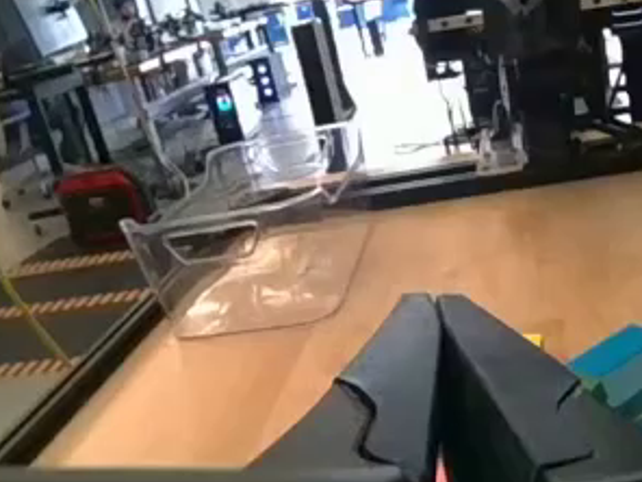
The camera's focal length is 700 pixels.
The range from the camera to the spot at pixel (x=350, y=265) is 651 mm.
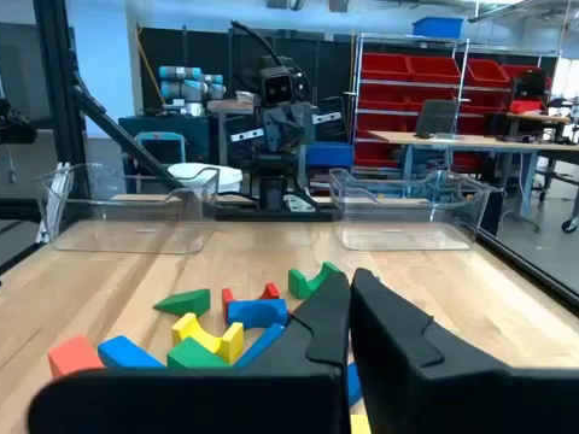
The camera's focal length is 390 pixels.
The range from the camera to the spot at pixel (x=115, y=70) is 4380 mm.
